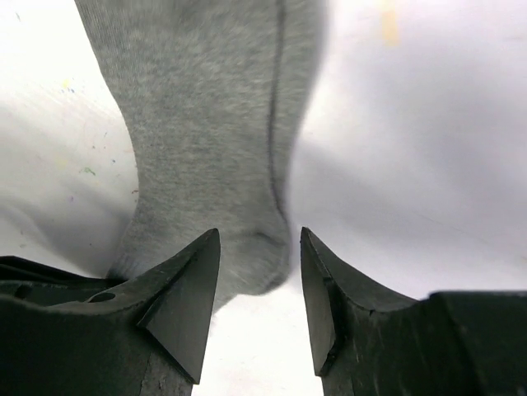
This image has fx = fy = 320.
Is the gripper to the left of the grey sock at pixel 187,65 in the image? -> no
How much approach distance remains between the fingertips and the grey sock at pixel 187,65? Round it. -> For the fingertips to be even with the grey sock at pixel 187,65, the arm must advance 6cm.
